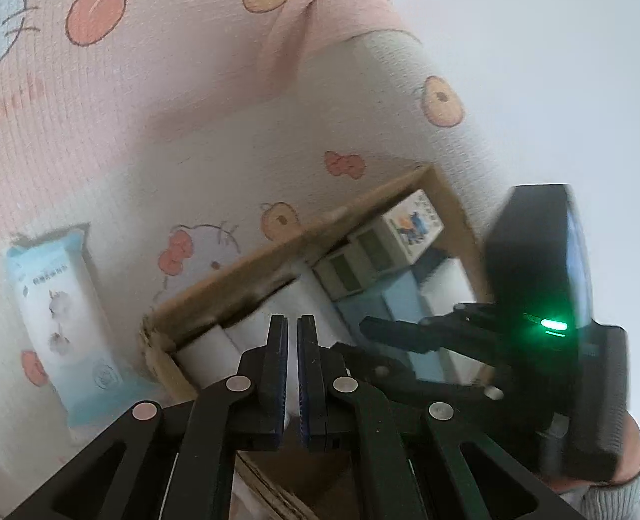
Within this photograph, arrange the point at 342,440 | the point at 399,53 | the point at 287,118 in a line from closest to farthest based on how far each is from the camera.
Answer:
the point at 342,440 < the point at 399,53 < the point at 287,118

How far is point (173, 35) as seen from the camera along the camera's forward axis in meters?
0.235

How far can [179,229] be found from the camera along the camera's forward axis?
31.4cm

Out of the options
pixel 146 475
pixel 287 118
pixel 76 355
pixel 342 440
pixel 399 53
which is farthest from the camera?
pixel 287 118

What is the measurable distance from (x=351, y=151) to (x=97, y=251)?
1.004ft

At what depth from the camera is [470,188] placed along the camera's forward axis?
283mm

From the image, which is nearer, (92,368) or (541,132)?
(92,368)

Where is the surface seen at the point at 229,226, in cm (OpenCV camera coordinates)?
(-10.7, -3.9, 34.9)

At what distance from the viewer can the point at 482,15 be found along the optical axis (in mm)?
261

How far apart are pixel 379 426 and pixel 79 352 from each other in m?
0.252

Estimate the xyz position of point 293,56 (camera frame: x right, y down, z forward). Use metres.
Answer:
(-0.030, -0.258, 0.326)

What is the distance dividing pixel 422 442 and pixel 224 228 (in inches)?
12.74

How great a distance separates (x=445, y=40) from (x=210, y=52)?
0.299 m

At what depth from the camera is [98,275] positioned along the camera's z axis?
24.5cm

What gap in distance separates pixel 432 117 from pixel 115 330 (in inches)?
15.20

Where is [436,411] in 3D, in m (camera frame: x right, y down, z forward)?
(0.032, 0.040, 0.070)

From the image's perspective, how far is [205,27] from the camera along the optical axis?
25.0 centimetres

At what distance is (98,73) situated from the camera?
207 mm

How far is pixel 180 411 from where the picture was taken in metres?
0.072

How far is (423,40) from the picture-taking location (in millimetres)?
304

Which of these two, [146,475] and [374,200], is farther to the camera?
[374,200]

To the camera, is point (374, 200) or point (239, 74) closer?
point (374, 200)

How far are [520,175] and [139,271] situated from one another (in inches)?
17.52
